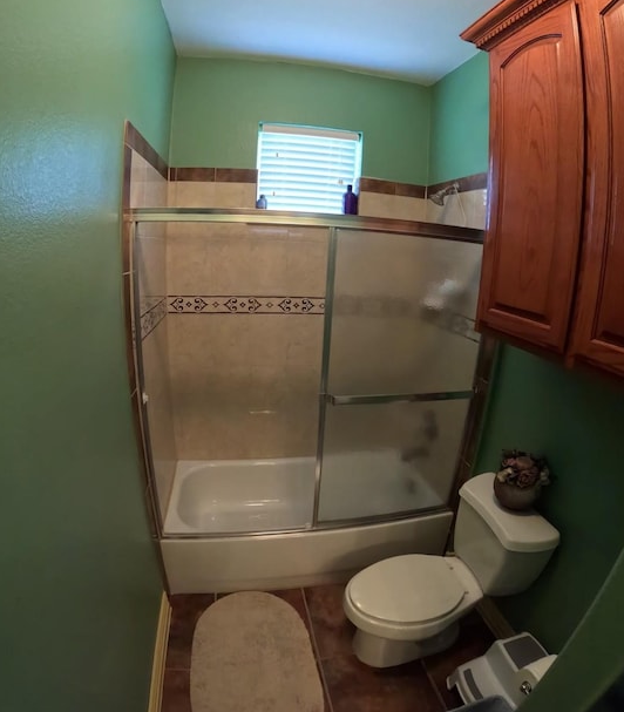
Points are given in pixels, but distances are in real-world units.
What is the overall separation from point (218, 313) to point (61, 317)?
131 cm

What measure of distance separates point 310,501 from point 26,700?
1.59 metres

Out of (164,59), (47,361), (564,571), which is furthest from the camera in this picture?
(164,59)

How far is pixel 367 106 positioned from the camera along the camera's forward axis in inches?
81.5

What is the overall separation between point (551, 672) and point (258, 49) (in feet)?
8.29

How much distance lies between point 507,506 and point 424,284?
0.97m

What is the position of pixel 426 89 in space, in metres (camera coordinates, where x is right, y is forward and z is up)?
(0.69, 2.12, 1.62)

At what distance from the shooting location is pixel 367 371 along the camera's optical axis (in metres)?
1.75

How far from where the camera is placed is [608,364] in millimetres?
862

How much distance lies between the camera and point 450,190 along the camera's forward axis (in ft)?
6.56

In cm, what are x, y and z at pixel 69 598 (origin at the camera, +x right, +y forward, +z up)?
(-52, 84, -52)

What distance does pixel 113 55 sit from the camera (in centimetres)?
102

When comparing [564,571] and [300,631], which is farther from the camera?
[300,631]

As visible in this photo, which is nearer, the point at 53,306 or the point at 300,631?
the point at 53,306

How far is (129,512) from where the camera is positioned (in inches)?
52.6

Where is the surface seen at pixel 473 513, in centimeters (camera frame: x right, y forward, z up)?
(64, 150, -61)

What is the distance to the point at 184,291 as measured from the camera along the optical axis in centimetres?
207

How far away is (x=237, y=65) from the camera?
1.93 meters

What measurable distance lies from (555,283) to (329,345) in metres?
0.90

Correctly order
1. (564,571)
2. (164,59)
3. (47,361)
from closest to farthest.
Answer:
(47,361)
(564,571)
(164,59)

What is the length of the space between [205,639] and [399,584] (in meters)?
0.85

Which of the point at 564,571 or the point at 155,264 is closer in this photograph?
the point at 564,571

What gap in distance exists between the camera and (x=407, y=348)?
1784 millimetres
